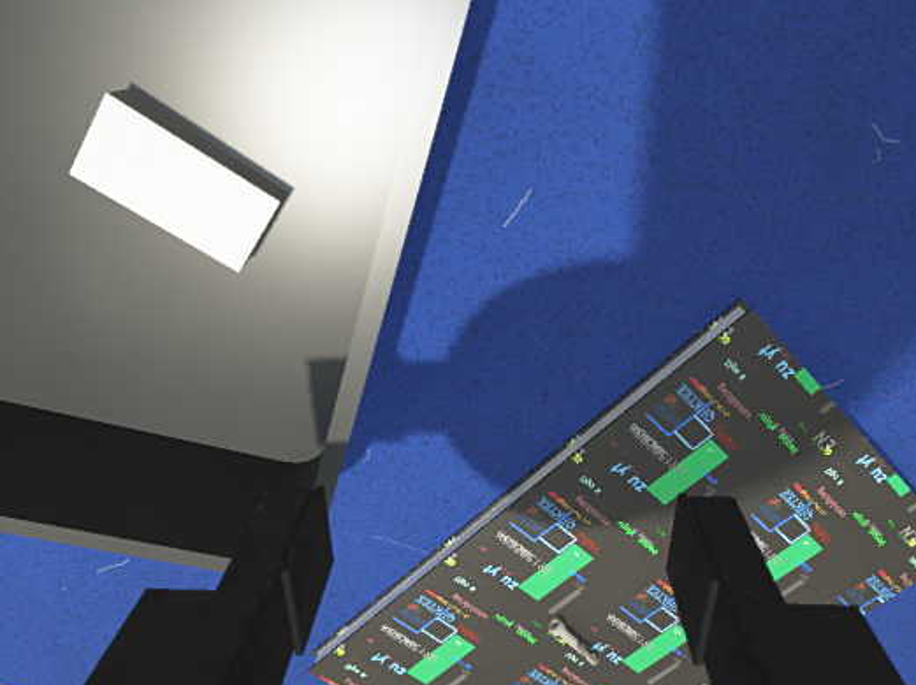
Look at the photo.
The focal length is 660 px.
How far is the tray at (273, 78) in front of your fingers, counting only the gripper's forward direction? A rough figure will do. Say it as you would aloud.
six centimetres
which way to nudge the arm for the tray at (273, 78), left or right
left
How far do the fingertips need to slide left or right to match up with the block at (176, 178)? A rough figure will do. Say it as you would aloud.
left: eight centimetres
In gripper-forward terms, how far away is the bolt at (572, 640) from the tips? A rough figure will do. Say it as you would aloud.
six centimetres
